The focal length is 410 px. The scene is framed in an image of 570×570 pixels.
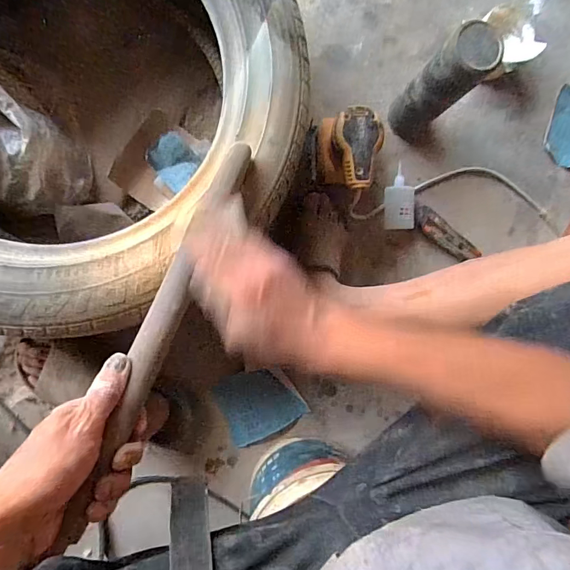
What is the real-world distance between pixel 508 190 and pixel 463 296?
357 millimetres

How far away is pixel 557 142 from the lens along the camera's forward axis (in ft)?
2.452

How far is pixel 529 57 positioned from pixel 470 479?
0.653 meters

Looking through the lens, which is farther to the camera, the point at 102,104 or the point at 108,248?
the point at 102,104

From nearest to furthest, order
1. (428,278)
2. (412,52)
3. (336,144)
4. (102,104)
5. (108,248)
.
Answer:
(108,248), (428,278), (336,144), (102,104), (412,52)

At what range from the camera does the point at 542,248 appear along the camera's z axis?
1.464ft

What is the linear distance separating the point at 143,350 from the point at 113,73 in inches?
19.36

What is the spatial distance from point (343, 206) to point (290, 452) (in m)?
0.388

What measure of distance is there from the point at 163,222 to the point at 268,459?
388 millimetres

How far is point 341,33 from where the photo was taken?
0.689 m

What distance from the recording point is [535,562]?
0.183 meters

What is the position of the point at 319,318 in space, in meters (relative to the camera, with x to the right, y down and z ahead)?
(0.032, 0.031, 0.373)

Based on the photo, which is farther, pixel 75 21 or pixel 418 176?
pixel 418 176

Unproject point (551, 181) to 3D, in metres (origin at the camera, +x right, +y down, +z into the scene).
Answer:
(0.492, -0.190, 0.757)

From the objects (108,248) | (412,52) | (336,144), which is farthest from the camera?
(412,52)

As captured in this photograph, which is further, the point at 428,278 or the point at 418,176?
the point at 418,176

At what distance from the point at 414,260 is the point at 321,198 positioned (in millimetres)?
200

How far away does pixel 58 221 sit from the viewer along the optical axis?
59.7cm

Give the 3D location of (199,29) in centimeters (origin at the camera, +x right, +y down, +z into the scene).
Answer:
(-12.7, -38.1, 61.2)

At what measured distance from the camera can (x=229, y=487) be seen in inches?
25.78

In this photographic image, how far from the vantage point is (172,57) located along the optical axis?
2.068ft

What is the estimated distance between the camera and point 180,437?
0.642 meters

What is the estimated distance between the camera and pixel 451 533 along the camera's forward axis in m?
0.228
